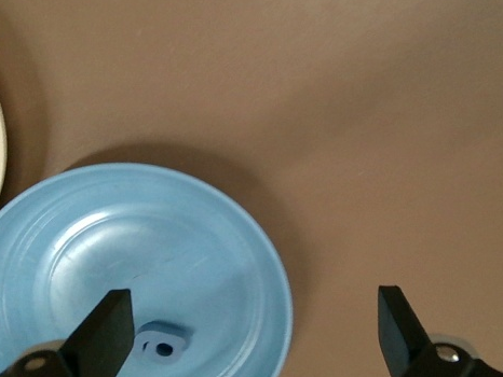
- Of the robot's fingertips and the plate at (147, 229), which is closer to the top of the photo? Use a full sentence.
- The plate at (147, 229) is closer to the top edge than the robot's fingertips.
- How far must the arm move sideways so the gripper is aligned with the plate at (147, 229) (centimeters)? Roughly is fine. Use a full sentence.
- To be in line with the plate at (147, 229), the fingertips should slide 7 centimeters to the left.
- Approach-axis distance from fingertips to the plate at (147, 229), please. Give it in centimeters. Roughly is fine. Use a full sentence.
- To be level with the plate at (147, 229), the gripper must still advance 10 centimeters.
